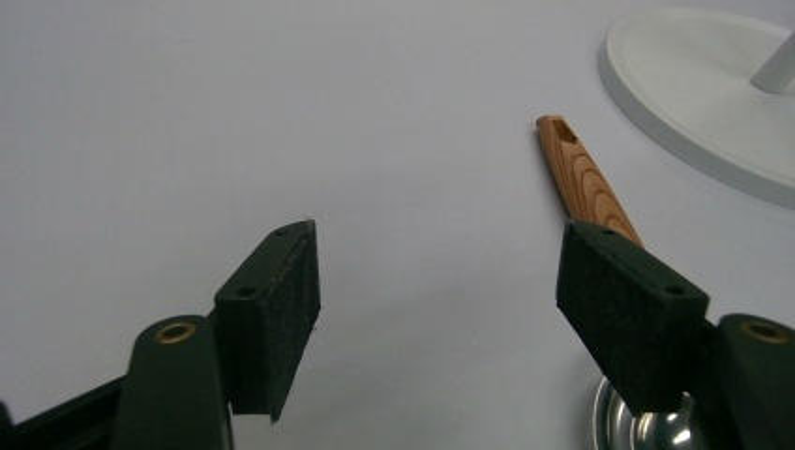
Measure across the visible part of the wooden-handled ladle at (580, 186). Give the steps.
Physical size ≈ 2.1 cm
Edges: (560, 198), (601, 175)
Size in pixels = √((601 − 560)² + (198 − 175)²) = 47 px
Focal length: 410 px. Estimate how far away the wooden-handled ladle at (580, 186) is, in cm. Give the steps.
Distance = focal length × physical size / size in pixels = 410 × 2.1 / 47 = 18.3 cm
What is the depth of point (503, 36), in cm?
29.6
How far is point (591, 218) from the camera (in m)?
0.17
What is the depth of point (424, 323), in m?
0.15
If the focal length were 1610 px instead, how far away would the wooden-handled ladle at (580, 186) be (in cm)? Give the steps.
Distance = focal length × physical size / size in pixels = 1610 × 2.1 / 47 = 71.9 cm
